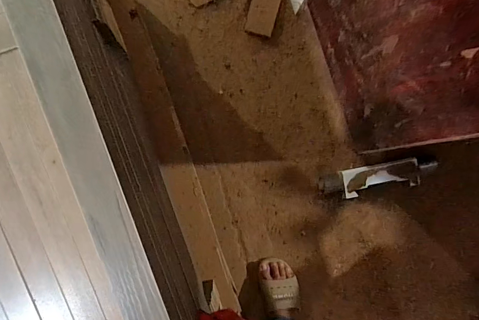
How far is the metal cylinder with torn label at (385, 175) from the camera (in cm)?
89.6
